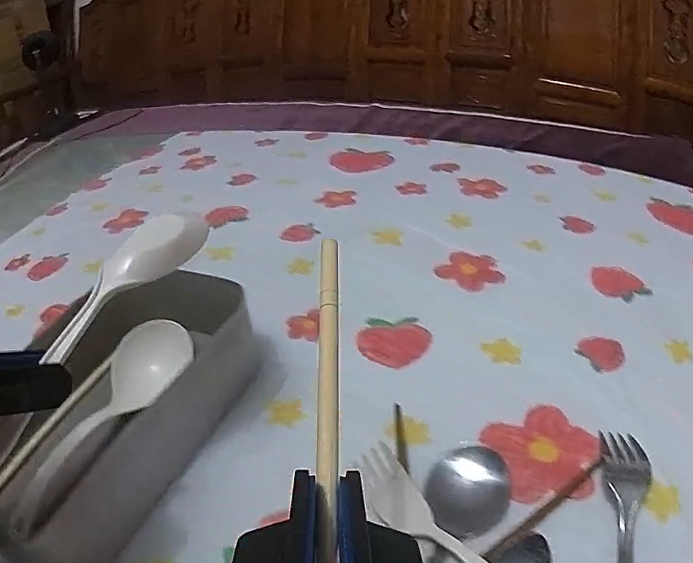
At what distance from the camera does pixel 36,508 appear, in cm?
Approximately 23.9 cm
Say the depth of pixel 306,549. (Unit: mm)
Approximately 85 mm
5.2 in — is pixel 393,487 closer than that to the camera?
No
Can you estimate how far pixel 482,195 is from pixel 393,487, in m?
Approximately 0.363 m
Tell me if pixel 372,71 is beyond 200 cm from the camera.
No
